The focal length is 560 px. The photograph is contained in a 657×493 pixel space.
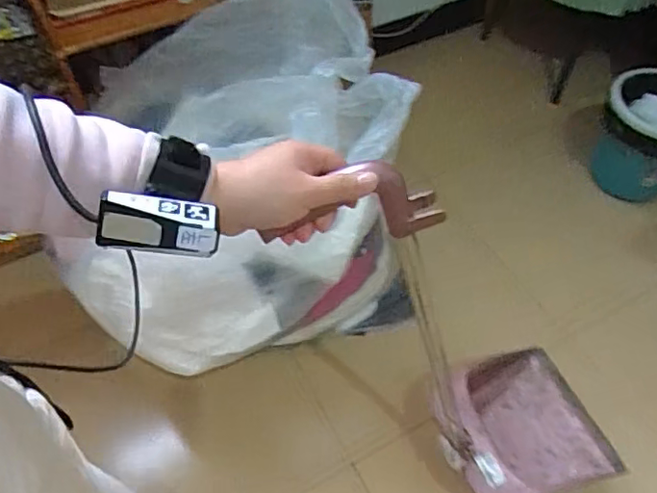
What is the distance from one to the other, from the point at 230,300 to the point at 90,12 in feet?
2.46

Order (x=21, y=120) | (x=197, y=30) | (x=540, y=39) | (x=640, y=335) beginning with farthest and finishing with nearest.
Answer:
(x=540, y=39), (x=640, y=335), (x=197, y=30), (x=21, y=120)

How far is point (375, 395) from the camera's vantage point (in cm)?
126.1

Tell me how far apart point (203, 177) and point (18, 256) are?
1283mm

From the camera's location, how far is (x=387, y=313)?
4.360 feet

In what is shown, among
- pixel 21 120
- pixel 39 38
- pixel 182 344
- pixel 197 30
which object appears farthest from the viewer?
pixel 39 38

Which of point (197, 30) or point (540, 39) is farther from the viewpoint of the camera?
point (540, 39)

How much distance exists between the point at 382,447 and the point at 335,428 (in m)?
0.11

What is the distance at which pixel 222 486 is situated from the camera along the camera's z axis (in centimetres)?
119.2

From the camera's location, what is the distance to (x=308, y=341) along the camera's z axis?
4.386ft

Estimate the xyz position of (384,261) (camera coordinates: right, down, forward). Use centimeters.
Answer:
(11.9, 3.1, 119.2)

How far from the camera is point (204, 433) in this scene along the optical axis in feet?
4.09

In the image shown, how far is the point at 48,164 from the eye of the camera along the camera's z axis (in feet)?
1.08

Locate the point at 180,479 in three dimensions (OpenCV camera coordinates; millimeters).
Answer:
(-312, 489, 1204)

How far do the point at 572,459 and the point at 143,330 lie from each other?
774 millimetres

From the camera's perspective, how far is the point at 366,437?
1222 mm

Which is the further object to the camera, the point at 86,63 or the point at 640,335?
the point at 640,335

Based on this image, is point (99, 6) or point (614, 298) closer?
point (99, 6)

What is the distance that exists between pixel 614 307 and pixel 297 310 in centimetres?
87.0

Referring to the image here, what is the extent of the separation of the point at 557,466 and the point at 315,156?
84.6cm

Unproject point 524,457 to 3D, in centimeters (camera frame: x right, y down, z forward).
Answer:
(35.5, 38.1, 101.7)

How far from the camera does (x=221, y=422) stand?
4.117 ft

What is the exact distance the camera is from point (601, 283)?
140.9cm
